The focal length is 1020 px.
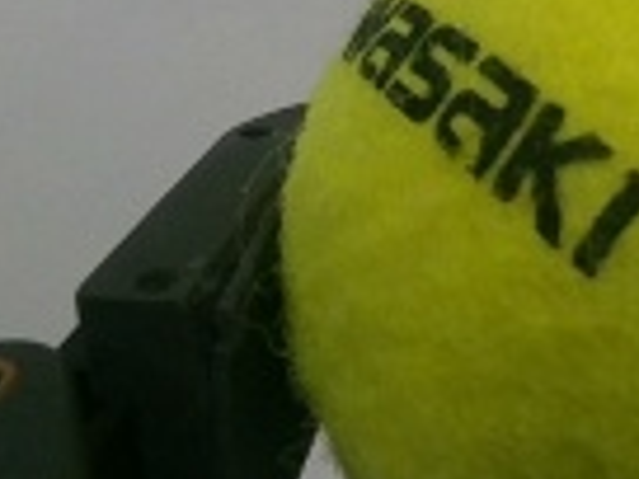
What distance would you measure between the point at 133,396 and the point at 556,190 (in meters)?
0.042

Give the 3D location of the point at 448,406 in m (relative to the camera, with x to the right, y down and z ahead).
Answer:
(0.006, 0.008, 0.049)

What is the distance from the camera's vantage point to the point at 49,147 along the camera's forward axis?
22.4cm

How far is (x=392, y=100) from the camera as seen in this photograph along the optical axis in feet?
0.170

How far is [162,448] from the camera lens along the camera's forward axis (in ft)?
0.256

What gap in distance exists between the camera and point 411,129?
5.0 centimetres

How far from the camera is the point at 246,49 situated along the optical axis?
0.231 meters

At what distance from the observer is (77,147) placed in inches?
8.82

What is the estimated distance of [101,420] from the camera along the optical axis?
0.077 meters

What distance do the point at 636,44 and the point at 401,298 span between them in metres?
0.017

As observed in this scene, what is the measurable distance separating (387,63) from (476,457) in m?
0.020

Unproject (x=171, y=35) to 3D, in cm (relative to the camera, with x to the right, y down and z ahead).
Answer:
(-3.0, -4.4, 23.2)

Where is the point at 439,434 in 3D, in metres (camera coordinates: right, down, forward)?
(0.006, 0.009, 0.050)

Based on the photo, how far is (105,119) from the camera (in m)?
0.226

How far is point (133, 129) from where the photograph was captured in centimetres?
22.5
